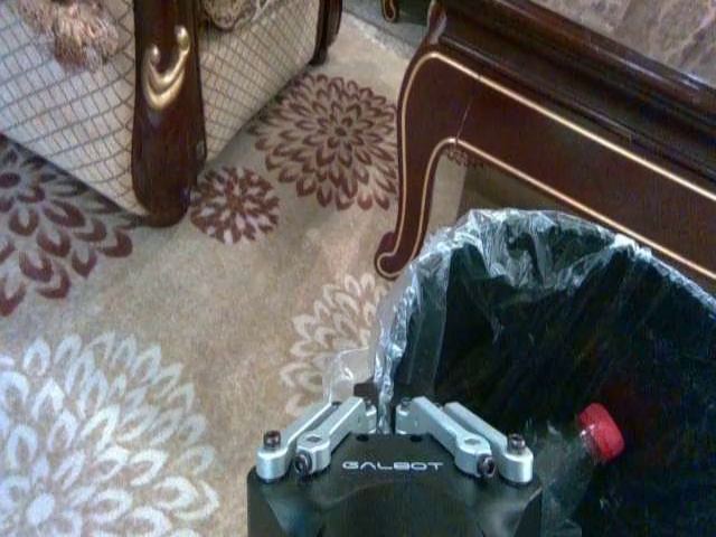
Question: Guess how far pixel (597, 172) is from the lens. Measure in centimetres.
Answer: 60.0 centimetres

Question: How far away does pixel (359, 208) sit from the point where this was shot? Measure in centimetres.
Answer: 98.4 centimetres

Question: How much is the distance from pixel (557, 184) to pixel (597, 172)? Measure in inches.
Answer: 2.4 inches

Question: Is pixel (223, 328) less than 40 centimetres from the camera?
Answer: No

